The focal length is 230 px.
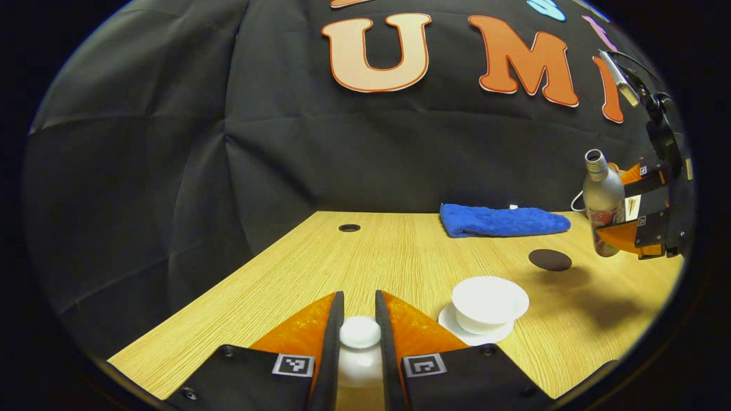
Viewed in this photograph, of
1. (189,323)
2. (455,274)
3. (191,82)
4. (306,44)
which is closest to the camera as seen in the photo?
(189,323)

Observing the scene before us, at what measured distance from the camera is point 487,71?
0.439 meters

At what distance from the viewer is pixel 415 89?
51.5cm

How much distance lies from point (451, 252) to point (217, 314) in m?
0.414

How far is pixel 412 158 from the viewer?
1.937 ft

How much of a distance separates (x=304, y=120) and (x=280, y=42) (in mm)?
322

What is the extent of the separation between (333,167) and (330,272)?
1.192 ft

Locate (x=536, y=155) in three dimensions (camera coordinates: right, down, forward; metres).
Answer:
(0.501, -0.161, 0.506)

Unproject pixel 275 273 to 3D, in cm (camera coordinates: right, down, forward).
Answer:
(-15.3, 13.3, 35.0)

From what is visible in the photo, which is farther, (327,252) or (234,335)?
(327,252)

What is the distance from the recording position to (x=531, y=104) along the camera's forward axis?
44.5 centimetres

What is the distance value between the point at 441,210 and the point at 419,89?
1.243 feet

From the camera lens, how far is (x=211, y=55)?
1.294 feet

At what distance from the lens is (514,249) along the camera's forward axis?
38.1cm

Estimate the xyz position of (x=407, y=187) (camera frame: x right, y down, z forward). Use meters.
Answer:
(0.119, -0.056, 0.622)

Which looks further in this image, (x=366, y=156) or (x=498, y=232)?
(x=366, y=156)

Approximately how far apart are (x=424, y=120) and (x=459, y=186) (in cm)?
22.8

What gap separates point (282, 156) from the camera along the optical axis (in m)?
0.609

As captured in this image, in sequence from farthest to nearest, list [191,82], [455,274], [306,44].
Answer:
1. [306,44]
2. [191,82]
3. [455,274]

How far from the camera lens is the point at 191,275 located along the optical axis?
17.44 inches

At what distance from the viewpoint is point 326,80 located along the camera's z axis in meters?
0.533

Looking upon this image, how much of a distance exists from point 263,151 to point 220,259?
1.279ft

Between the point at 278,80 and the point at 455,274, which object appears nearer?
the point at 455,274
